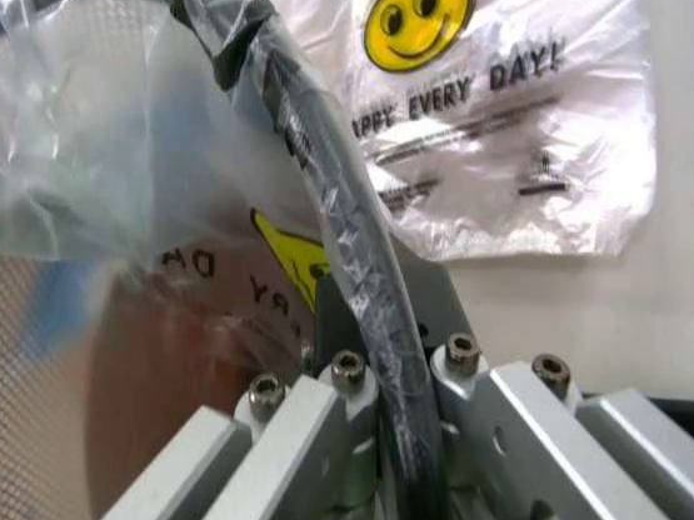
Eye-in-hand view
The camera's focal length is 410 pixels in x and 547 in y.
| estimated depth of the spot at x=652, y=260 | 14.4 in |
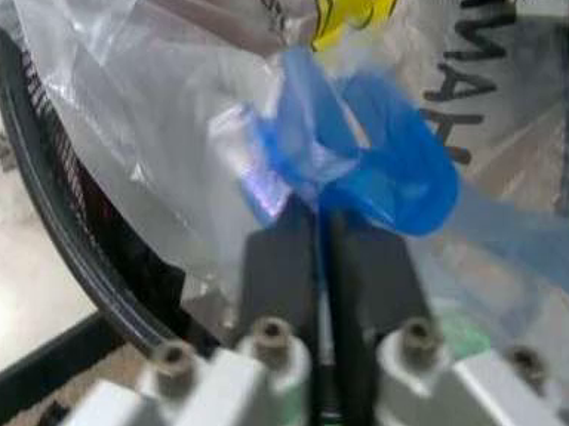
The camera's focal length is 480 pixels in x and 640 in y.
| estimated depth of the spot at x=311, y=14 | 9.9 in |
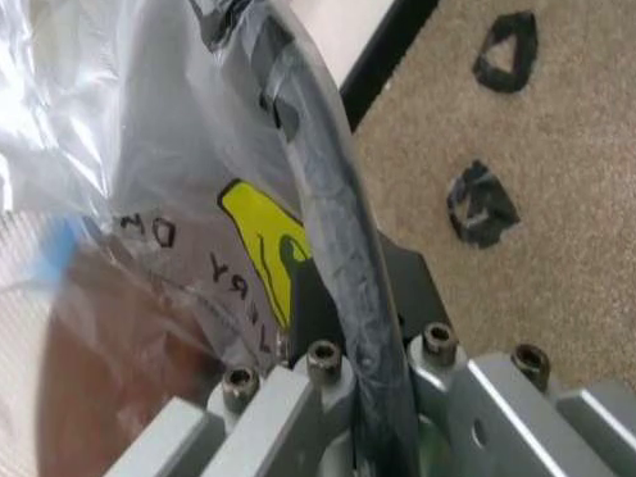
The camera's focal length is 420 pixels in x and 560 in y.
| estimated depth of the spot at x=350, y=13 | 17.9 in |
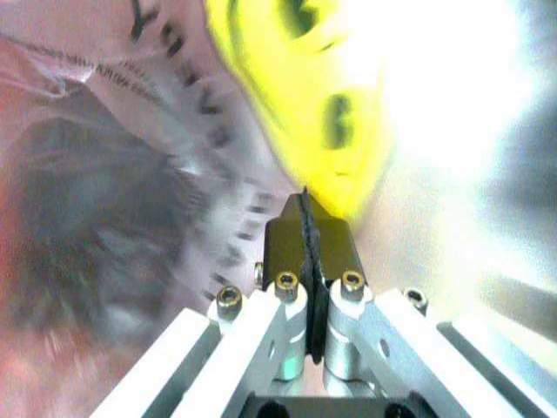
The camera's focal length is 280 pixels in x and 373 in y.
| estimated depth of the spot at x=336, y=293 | 3.6 in |
